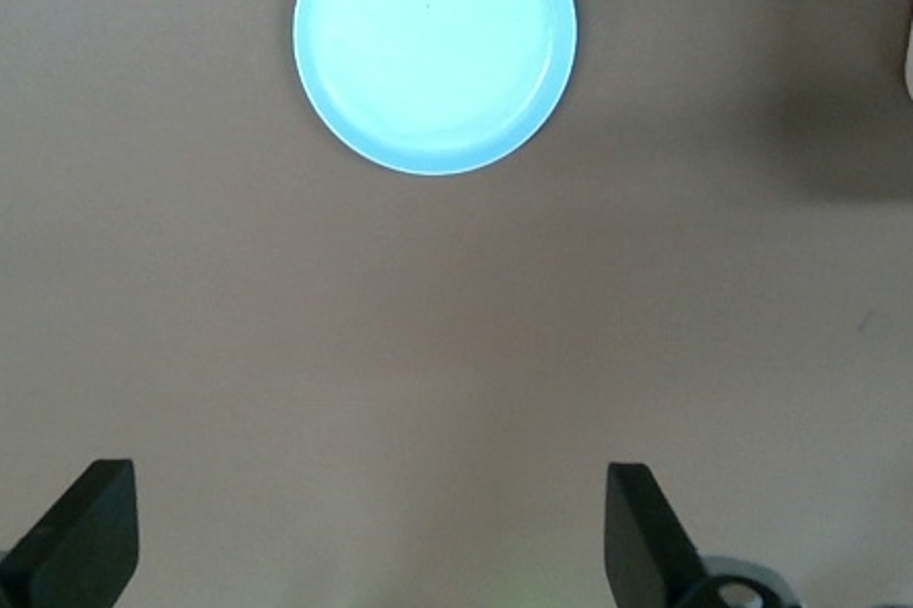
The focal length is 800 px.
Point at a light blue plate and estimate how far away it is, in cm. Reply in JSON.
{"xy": [435, 7], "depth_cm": 53.0}
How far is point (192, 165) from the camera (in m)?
0.571
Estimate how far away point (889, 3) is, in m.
0.533
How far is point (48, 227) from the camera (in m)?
0.586
